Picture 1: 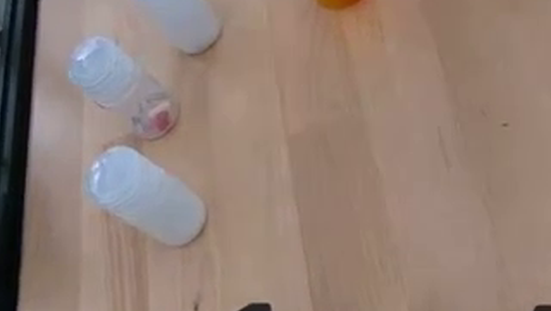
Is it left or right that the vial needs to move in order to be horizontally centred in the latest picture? right
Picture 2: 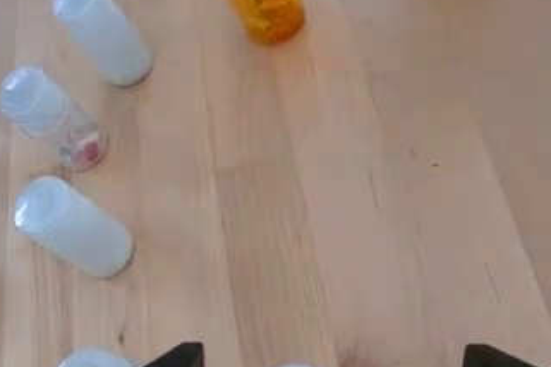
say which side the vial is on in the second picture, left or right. left
